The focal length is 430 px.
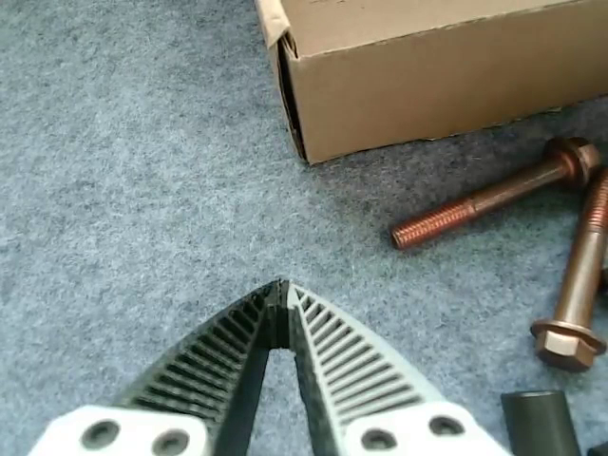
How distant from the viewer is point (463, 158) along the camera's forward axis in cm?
16.7

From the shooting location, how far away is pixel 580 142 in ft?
0.486

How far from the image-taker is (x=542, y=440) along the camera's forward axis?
0.384ft

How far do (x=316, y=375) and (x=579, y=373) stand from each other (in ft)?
0.321

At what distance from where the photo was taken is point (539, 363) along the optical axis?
13.8 centimetres

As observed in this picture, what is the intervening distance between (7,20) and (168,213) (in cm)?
15.6

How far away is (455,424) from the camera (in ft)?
0.242

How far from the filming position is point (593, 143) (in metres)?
0.163

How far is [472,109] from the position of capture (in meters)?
0.155

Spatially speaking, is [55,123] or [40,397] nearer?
[40,397]

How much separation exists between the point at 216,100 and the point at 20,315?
0.116 meters

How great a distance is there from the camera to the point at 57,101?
0.656 feet

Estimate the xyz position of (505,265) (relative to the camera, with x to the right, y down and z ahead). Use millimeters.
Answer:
(71, 13, 150)

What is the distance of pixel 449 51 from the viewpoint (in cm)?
12.5

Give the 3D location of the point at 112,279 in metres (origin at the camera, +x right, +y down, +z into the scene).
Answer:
(-0.072, 0.020, 0.163)

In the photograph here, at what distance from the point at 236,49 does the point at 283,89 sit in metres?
0.081

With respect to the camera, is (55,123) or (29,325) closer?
(29,325)

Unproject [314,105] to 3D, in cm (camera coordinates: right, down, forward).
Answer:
(0.4, -3.9, 13.7)

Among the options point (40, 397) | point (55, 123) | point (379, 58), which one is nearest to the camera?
point (379, 58)

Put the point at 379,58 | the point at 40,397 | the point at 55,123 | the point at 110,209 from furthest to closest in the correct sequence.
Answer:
the point at 55,123
the point at 110,209
the point at 40,397
the point at 379,58

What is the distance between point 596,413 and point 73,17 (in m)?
0.279

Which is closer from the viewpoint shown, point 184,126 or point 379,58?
point 379,58

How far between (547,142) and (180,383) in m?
0.149
